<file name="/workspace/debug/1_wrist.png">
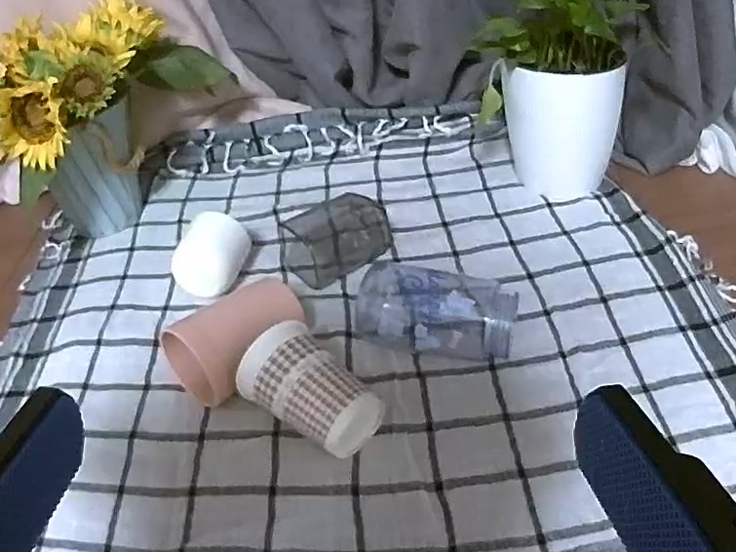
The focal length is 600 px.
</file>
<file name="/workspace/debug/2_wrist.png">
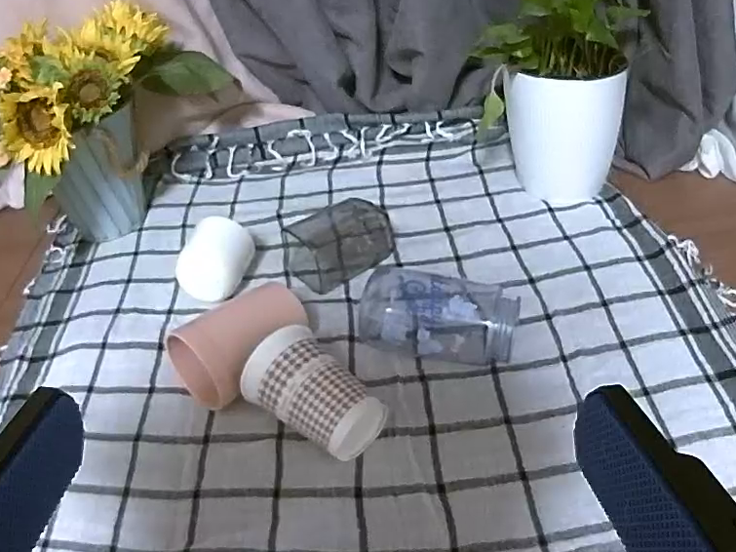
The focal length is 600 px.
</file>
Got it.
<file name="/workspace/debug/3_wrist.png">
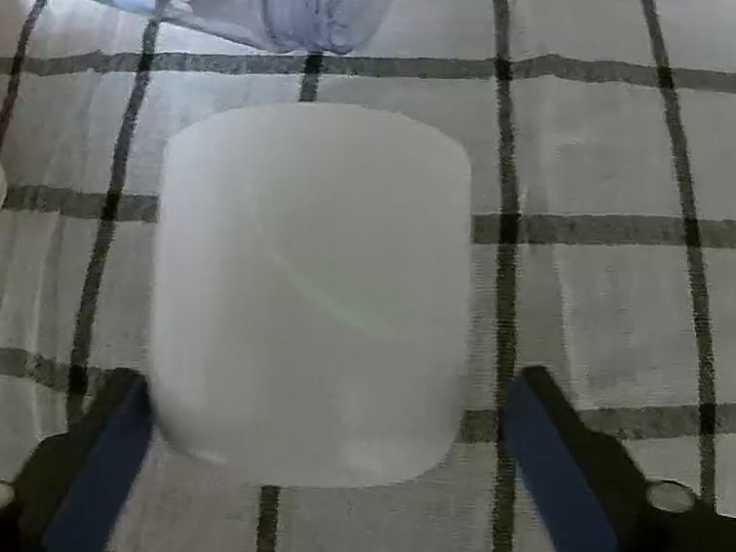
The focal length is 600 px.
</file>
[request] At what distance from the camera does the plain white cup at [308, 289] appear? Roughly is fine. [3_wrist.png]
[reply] 95mm.
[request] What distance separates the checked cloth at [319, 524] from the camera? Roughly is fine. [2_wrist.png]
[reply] 366mm.
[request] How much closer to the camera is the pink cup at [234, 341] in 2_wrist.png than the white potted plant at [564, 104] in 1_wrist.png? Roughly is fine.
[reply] 117mm.
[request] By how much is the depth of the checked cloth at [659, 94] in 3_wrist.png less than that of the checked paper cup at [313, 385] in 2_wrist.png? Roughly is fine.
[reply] 237mm.
